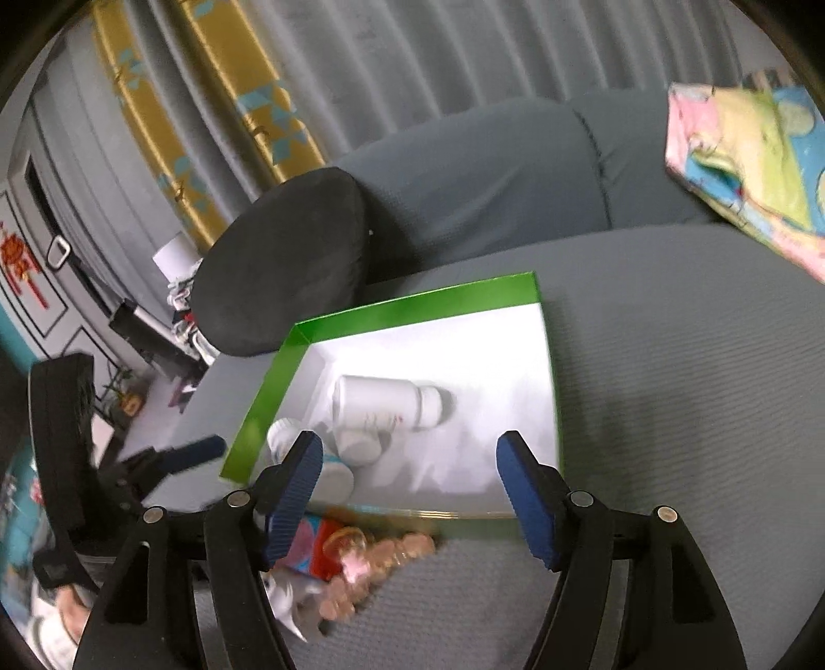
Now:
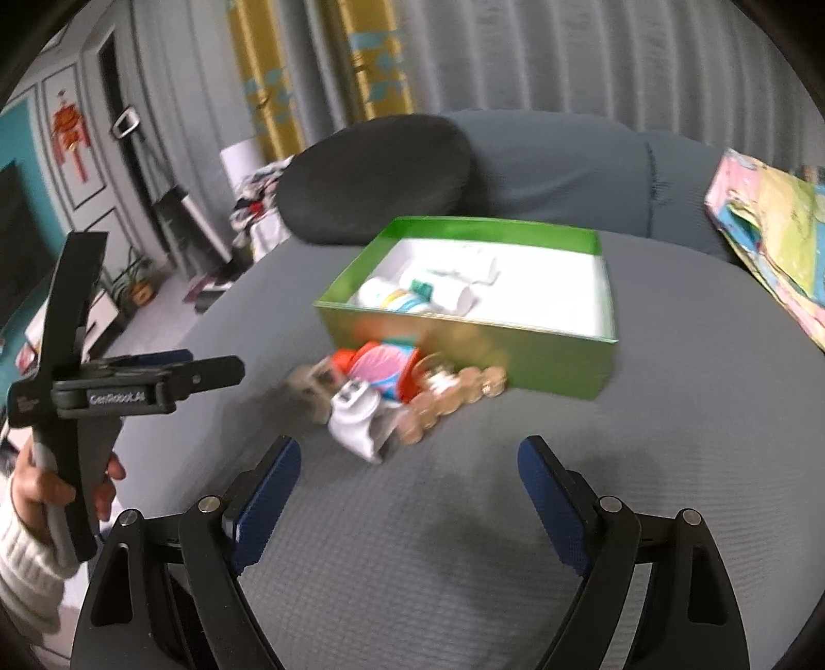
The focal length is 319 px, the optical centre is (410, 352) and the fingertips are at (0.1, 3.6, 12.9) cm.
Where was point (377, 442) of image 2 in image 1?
[309, 629]
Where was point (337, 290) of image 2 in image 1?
[247, 440]
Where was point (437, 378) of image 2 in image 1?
[348, 559]
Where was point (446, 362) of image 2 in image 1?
[359, 534]
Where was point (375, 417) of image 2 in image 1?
[297, 607]
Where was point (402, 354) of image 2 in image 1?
[311, 528]
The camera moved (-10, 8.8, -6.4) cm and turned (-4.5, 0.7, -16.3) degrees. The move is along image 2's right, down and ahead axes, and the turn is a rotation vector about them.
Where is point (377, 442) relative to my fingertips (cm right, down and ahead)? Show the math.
In image 1: (309, 629)
Lens distortion: too large to triangulate
Depth: about 24.2 cm
Right of the camera: about -2.5 cm
Down from the camera: about 7.1 cm
Offset = (right, down, depth) - fingertips = (-2.5, 7.1, 24.2) - (0.1, 3.6, 12.9) = (-2.6, 3.5, 11.3) cm
Between the fingers? no
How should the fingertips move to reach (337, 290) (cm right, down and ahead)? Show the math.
In image 1: (247, 440)
Lens distortion: too large to triangulate
Depth: about 32.3 cm
Right of the camera: about -7.6 cm
Down from the camera: about -6.4 cm
Offset = (right, down, depth) - fingertips = (-7.6, -6.4, 32.3) - (0.1, 3.6, 12.9) = (-7.7, -10.0, 19.4) cm
Between the fingers? no
